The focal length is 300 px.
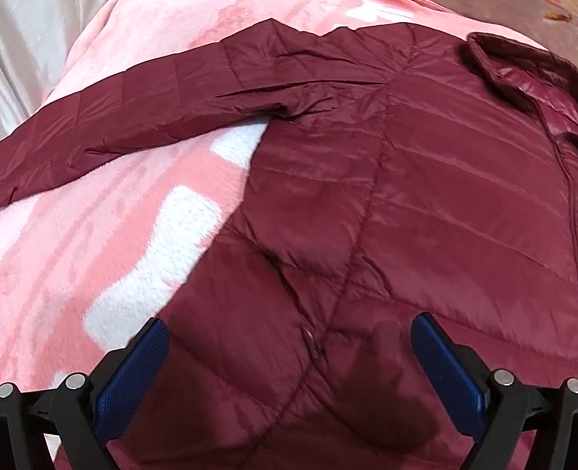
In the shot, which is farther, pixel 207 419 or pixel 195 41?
pixel 195 41

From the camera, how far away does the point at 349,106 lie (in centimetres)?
21.8

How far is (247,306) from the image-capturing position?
136 millimetres

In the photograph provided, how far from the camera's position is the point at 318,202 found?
16.6 cm

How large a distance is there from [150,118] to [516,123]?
343 mm

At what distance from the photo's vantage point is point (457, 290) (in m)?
0.132

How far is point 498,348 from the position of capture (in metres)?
0.113

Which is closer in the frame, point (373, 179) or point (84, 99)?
point (373, 179)

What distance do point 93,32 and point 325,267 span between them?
49.3 cm

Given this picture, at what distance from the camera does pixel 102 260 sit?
163 mm

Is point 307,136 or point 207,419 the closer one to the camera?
point 207,419

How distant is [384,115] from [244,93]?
115 mm

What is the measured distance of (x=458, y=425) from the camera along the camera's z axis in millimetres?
63

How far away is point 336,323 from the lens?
0.425ft

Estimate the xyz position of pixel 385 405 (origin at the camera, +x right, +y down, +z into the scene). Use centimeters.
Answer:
(4.1, 7.3, 10.7)

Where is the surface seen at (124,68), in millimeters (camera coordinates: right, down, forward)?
(-199, -201, 276)

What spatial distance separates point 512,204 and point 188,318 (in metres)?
0.213

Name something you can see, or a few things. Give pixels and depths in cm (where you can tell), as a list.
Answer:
- collar (543,76)
- dark red quilted jacket (408,187): 17.0 cm
